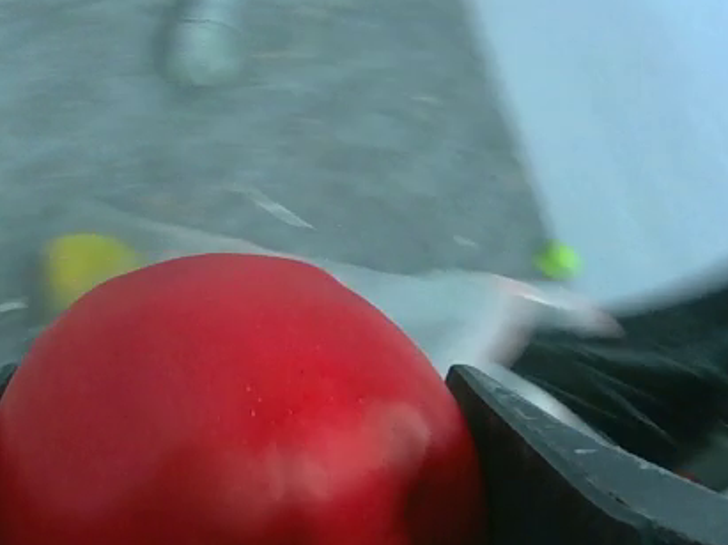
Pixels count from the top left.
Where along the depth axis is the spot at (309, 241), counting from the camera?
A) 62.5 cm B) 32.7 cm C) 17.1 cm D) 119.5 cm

A)

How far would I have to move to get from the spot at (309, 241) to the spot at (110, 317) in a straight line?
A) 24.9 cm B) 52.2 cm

B)

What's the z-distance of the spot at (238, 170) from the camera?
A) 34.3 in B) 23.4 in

B)

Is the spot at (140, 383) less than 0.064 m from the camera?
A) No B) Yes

A)

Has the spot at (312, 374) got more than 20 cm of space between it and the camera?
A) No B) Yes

A)

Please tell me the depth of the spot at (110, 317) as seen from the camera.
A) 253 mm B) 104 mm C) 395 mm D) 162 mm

B)

